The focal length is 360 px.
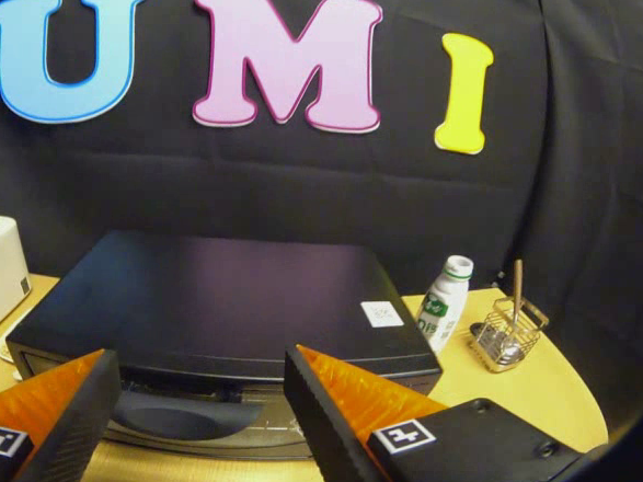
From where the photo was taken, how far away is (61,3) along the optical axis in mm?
385

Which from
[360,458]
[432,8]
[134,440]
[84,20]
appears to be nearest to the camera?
[360,458]

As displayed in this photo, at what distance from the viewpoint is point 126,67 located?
1.616ft

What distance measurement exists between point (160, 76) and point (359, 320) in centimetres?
55.6

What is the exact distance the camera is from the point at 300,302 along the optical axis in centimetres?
29.9

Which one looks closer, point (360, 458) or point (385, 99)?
point (360, 458)

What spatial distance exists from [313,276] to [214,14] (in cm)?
54.0

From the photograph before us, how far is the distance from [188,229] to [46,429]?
636 mm

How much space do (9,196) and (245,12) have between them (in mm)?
637

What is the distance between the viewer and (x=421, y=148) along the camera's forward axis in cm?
72.9

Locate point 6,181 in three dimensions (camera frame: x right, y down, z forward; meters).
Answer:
(-0.616, -0.126, 0.501)

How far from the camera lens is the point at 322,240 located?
29.70 inches

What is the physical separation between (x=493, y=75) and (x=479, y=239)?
0.465 m

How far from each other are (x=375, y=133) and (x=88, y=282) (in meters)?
0.598

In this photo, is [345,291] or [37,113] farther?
[37,113]

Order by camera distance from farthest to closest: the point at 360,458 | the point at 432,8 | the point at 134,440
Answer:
the point at 432,8 > the point at 134,440 > the point at 360,458

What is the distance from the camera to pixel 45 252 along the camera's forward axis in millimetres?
594

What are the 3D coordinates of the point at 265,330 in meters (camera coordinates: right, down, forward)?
(-0.038, 0.076, 0.257)

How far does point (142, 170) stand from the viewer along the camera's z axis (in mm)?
586

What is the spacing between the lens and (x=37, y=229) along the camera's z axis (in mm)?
567

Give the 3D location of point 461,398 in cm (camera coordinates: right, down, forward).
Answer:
(21.4, 24.6, 42.8)

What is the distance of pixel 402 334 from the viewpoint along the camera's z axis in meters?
0.277

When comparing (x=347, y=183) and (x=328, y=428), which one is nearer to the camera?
(x=328, y=428)
